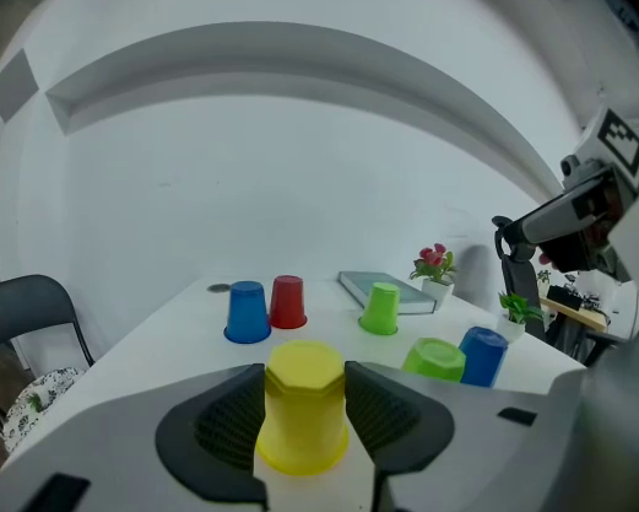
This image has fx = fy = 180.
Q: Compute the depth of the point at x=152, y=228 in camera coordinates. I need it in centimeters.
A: 44.6 cm
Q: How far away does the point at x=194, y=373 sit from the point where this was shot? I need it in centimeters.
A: 15.8 cm
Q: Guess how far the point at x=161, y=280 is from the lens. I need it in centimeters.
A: 47.3 cm
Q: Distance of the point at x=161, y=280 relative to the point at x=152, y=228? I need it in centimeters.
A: 16.7 cm
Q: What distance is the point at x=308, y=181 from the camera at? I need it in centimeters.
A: 53.4 cm
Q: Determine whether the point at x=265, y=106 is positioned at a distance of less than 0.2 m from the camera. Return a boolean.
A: false
